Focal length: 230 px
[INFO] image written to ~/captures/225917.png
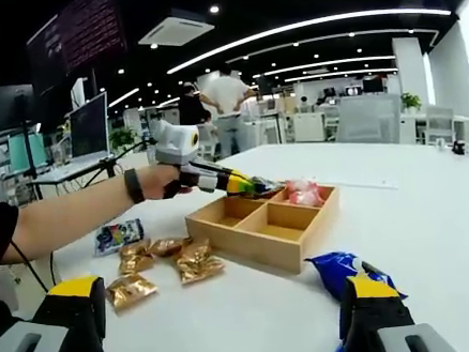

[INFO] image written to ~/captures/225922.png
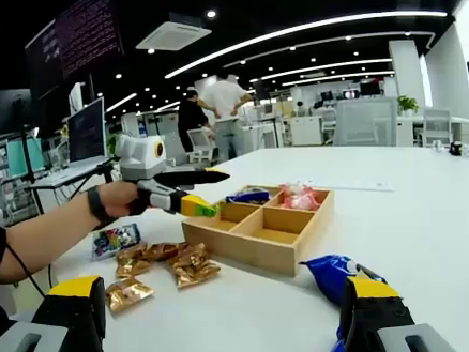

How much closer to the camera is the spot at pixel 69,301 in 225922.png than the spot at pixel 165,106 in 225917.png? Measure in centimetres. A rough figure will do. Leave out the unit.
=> 506
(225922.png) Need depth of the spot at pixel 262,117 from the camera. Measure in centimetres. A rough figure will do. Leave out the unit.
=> 375
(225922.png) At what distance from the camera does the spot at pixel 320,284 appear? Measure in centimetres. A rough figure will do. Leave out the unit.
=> 22
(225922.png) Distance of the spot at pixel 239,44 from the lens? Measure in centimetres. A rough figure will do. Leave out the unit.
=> 408
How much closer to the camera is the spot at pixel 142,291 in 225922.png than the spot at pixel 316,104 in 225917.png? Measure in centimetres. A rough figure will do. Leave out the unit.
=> 512
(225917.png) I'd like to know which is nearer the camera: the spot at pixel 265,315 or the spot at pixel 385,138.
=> spot at pixel 265,315
